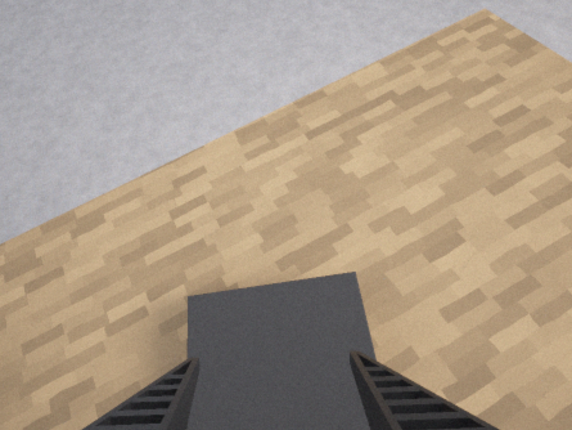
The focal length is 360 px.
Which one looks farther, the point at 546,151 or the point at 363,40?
the point at 363,40

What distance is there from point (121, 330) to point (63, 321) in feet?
0.17

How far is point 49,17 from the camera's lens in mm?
2185

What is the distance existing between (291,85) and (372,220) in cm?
148.7

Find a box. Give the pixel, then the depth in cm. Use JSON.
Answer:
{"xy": [279, 375], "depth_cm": 23.2}

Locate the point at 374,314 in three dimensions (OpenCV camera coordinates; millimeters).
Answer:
(64, 72, 267)

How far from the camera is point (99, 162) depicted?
5.103 ft

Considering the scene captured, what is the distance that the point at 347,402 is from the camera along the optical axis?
22.1cm

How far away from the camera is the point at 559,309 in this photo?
0.845 feet

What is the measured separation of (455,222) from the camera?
297 mm

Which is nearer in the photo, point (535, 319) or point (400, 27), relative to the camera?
point (535, 319)

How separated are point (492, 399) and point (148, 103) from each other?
1.79 meters

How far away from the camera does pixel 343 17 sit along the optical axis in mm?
1870

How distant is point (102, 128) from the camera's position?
5.446 ft

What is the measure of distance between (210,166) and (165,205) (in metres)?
0.06

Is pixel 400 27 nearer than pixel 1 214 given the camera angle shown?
No

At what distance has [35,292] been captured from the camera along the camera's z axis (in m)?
0.30

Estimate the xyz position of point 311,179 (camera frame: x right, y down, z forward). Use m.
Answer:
(0.022, -0.032, 0.330)
